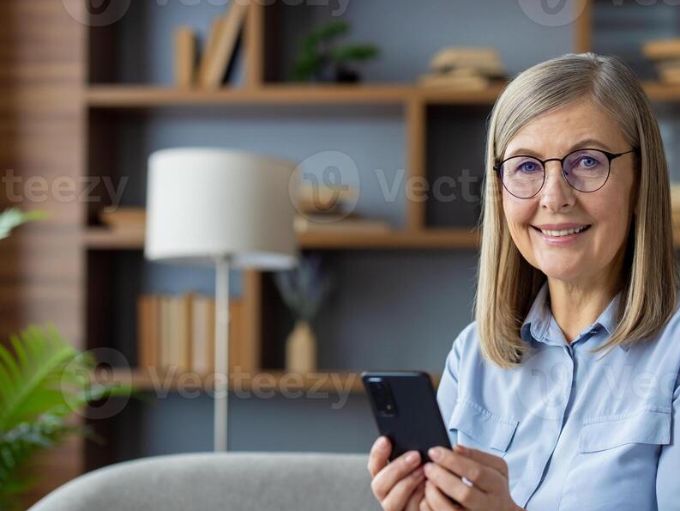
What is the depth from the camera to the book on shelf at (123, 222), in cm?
373.0
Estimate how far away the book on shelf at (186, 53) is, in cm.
376.4
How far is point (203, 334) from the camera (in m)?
3.746
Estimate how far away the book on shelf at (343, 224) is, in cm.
368.0
